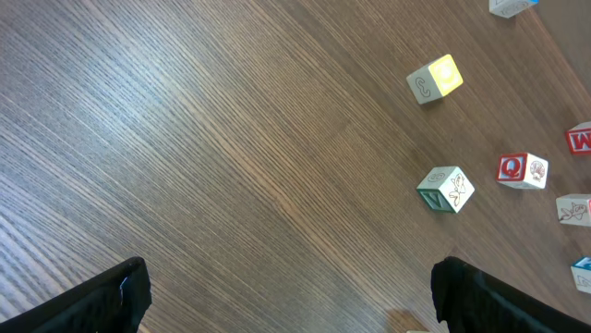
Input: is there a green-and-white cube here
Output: yes
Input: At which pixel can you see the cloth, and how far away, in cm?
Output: cloth not found
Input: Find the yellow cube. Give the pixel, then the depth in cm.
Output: column 434, row 79, 26 centimetres
